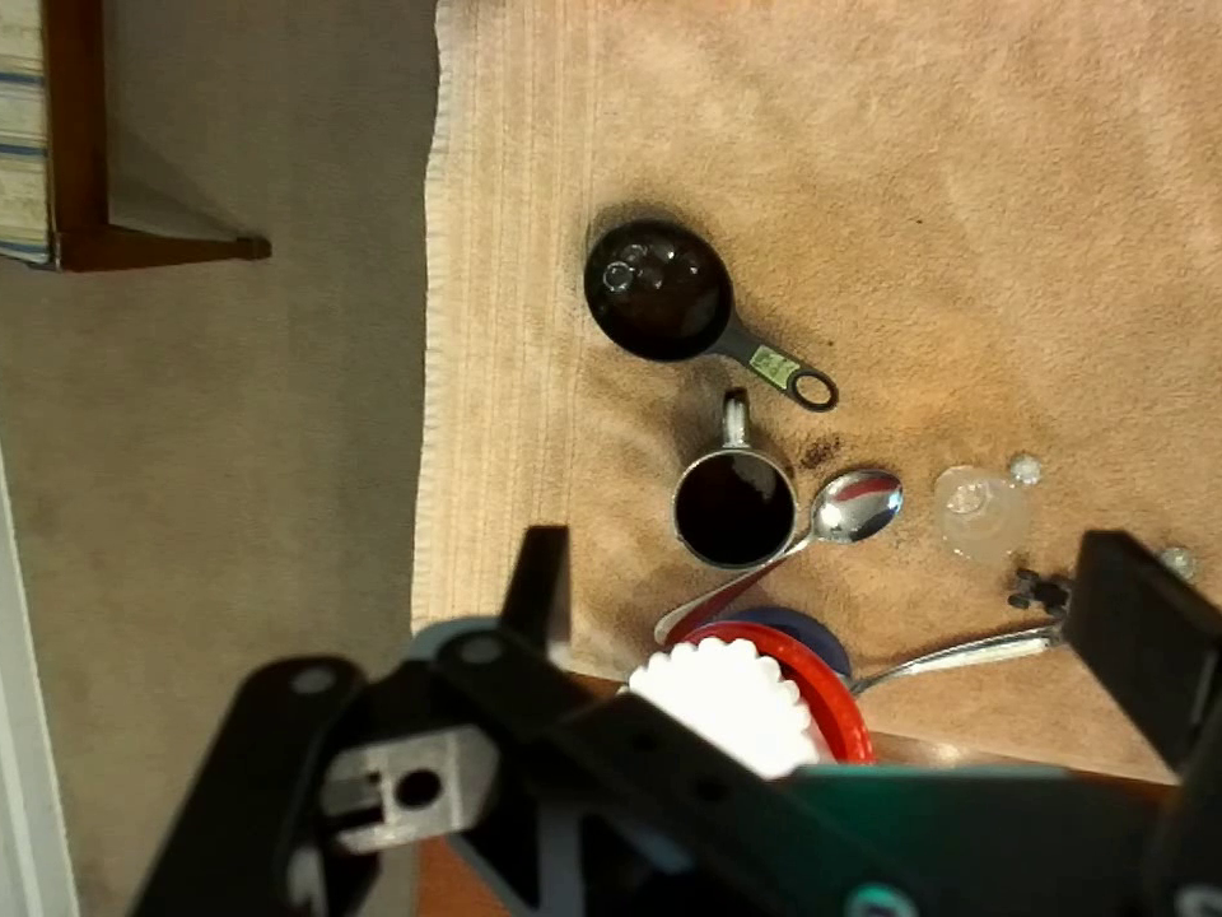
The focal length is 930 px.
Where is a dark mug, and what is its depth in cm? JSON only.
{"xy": [732, 494], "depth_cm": 55.1}
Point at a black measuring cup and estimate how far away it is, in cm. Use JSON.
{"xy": [660, 291], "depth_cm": 58.5}
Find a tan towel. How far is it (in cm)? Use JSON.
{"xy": [1072, 212], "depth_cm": 54.7}
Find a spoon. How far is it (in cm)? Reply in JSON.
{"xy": [857, 504], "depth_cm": 58.8}
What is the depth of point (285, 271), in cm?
145.8
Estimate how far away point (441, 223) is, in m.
0.605
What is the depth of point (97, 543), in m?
1.633
